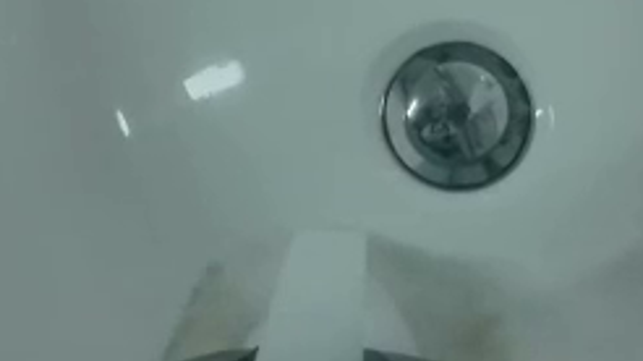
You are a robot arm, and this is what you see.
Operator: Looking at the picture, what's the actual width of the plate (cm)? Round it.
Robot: not in this picture
Operator: What width must the gripper clear to close on the drain (cm)? Round it.
Robot: 7
